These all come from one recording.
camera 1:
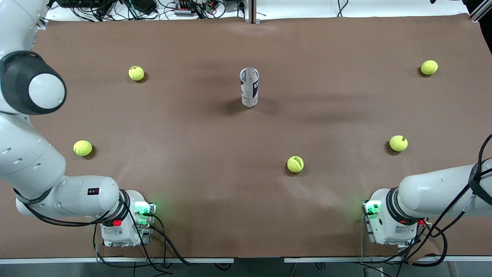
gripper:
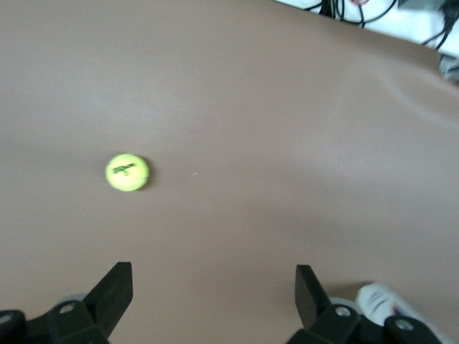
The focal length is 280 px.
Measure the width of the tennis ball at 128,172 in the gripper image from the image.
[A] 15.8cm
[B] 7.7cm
B
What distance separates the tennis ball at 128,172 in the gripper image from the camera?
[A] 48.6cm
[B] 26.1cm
A
